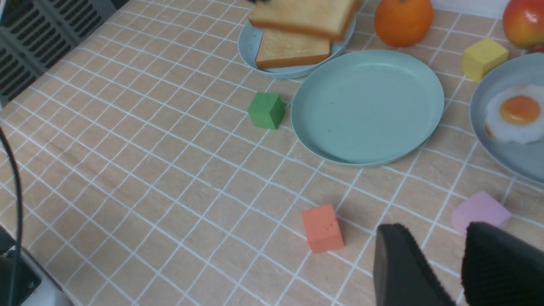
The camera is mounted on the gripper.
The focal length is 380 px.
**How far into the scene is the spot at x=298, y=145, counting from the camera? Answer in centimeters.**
49.7 centimeters.

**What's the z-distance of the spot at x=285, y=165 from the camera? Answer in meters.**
0.485 meters.

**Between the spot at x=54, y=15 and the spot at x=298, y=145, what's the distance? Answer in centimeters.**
77.8 centimeters.

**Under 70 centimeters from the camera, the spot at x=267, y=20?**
Yes.

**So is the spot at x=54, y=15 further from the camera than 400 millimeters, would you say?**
Yes.

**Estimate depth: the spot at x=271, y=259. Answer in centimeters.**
42.0 centimeters.

